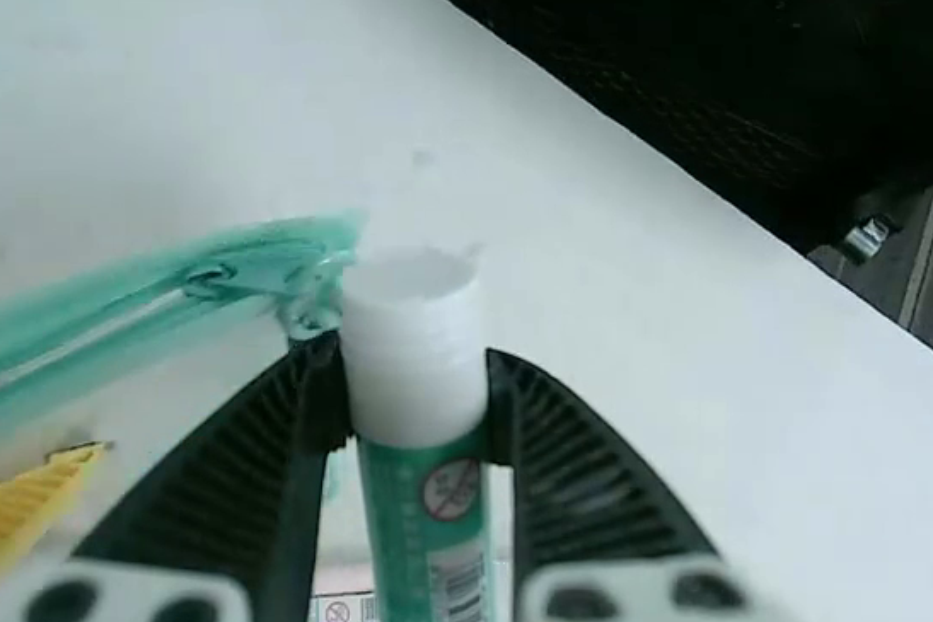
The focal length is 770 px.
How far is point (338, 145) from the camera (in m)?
0.461
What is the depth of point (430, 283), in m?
0.123
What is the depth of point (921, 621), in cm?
42.2
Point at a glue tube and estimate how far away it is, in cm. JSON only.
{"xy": [411, 312], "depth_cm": 11.9}
